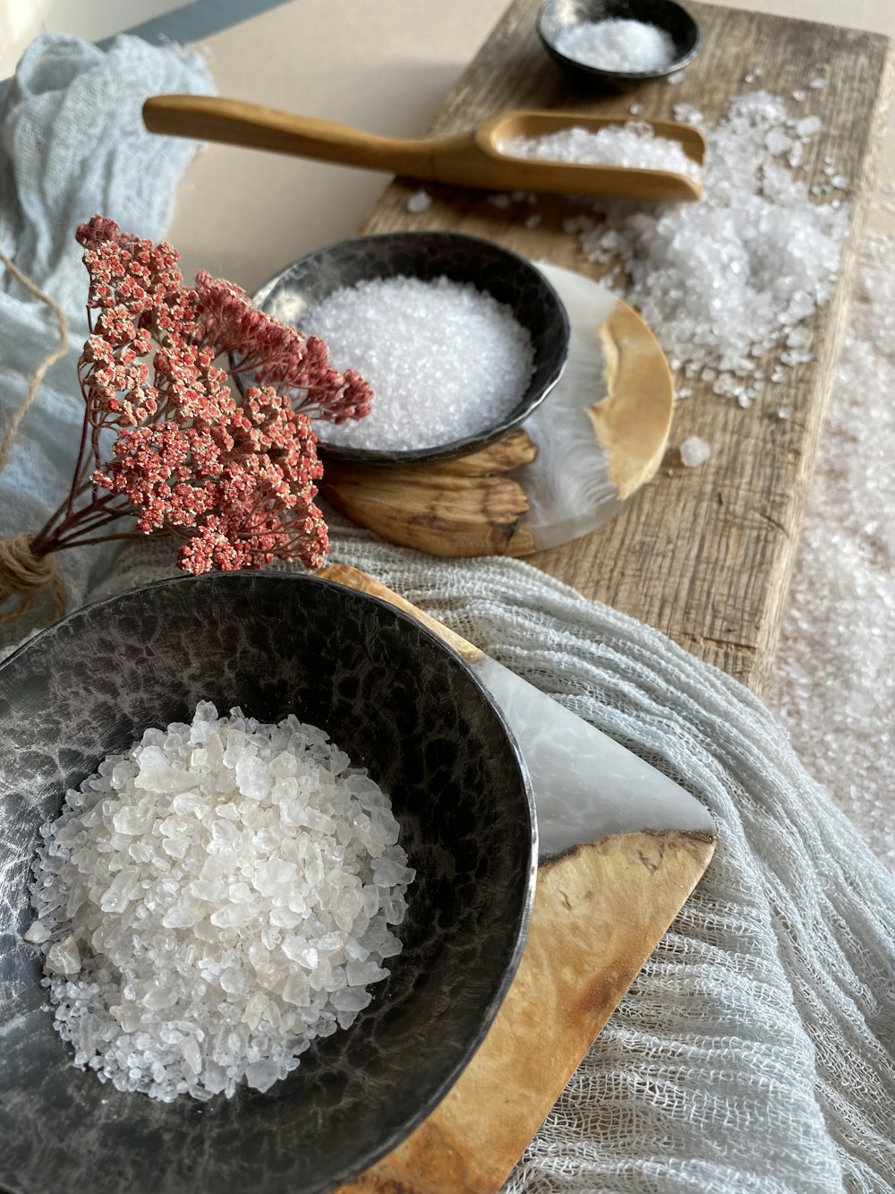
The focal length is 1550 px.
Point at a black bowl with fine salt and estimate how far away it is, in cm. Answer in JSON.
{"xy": [428, 339], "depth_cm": 41.3}
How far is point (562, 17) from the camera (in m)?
0.549
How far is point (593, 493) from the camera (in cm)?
40.5
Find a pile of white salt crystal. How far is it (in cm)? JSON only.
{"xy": [215, 903], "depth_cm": 31.0}
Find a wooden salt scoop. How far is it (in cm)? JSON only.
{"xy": [430, 153], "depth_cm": 49.4}
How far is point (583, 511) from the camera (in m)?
0.404
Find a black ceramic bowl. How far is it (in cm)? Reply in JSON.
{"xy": [428, 268], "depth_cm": 44.1}
